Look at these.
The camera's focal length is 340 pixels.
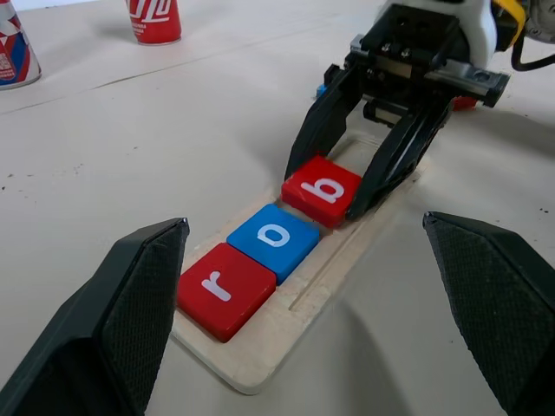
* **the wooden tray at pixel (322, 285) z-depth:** 14.4 centimetres.
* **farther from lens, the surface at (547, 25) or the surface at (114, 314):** The surface at (547, 25).
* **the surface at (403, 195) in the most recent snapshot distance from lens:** 19.1 centimetres.
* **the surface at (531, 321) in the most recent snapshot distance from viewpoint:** 6.2 centimetres.
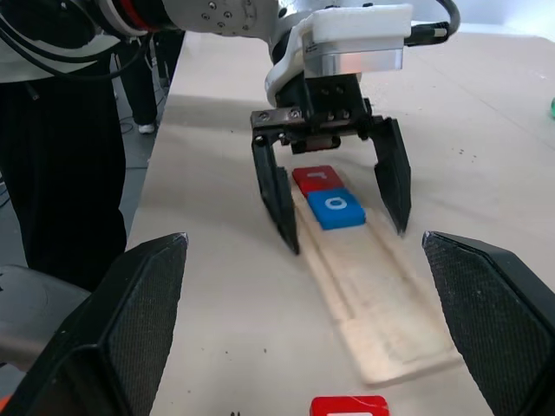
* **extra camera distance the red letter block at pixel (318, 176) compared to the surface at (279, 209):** 5.0 centimetres.
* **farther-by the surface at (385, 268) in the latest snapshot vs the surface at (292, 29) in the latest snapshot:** 2.7 centimetres.
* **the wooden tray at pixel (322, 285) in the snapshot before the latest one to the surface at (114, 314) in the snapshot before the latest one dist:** 9.7 centimetres.
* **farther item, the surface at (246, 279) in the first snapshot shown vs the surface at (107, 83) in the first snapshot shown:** The surface at (107, 83) in the first snapshot shown.
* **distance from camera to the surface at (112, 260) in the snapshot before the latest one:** 7.1 centimetres.
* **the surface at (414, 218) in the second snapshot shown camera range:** 22.9 centimetres.
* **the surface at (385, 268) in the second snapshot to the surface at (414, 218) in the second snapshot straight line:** 5.3 centimetres.
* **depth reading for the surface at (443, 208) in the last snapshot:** 23.8 centimetres.
